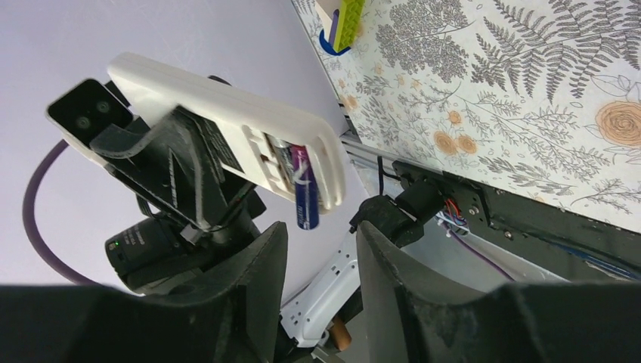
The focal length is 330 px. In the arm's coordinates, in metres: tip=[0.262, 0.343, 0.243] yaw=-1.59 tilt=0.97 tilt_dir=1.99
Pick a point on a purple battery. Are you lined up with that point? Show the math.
Purple battery: at (305, 188)
Spot straight below the gripper: (321, 225)
Gap right in the picture ≈ -0.011 m
Gap up in the picture ≈ 0.021 m
Picture right, in the arm's axes = (cos(yaw), sin(yaw)) = (cos(-1.59), sin(-1.59)) = (-0.019, -1.000)
Picture up, in the arm's axes = (-sin(yaw), cos(yaw)) = (1.000, -0.019)
Move = gap right * picture right + gap up * picture up = -0.011 * (-0.019, -1.000) + 0.021 * (1.000, -0.019) = (0.021, 0.011) m
New position = tip + move = (0.262, 0.343) + (0.021, 0.011) = (0.283, 0.354) m
Distance to move = sqrt(0.021^2 + 0.011^2) = 0.024 m
Lined up (within 0.02 m)? 0.024 >= 0.02, so no
